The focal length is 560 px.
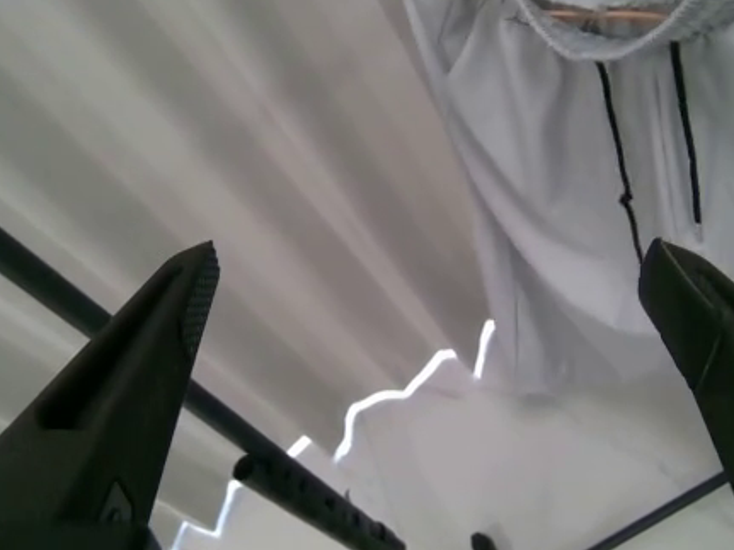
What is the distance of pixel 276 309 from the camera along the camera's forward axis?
117.3cm

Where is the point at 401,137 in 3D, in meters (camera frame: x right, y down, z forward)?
(0.065, -0.255, 1.014)

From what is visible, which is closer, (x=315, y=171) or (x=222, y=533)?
(x=315, y=171)

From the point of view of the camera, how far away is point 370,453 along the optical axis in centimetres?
132.8

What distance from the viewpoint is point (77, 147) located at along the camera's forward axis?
87.4cm

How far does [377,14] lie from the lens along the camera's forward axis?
87.0cm

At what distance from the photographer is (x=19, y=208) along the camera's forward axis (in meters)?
0.892

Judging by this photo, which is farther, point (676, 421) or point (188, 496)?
point (188, 496)

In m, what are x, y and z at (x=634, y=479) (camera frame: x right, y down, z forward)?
(0.492, 0.376, 0.990)

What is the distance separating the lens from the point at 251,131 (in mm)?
937

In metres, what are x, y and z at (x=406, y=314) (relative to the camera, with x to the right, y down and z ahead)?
(0.092, 0.090, 1.268)

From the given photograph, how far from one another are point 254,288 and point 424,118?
18.69 inches

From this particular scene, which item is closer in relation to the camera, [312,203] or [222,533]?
[312,203]

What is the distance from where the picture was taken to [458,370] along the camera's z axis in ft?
4.425

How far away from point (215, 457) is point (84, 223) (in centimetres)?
70.0

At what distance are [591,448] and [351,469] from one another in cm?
55.9

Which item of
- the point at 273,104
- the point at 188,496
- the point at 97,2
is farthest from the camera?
the point at 188,496

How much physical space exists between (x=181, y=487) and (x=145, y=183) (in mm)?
797

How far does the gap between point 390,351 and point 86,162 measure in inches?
29.87

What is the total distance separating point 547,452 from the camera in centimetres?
110.7

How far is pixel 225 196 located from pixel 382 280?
381 millimetres

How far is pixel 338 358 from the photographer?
4.259ft

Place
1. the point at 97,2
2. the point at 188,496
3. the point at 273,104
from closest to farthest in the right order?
the point at 97,2, the point at 273,104, the point at 188,496
